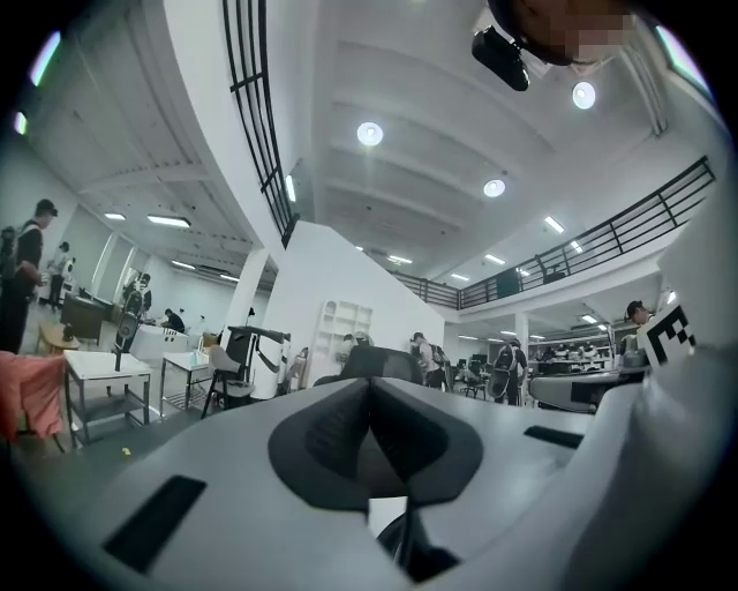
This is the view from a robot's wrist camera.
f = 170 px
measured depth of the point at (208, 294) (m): 4.98
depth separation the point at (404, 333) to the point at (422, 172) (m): 0.89
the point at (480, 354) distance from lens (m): 6.47
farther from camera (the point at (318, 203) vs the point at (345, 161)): point at (318, 203)
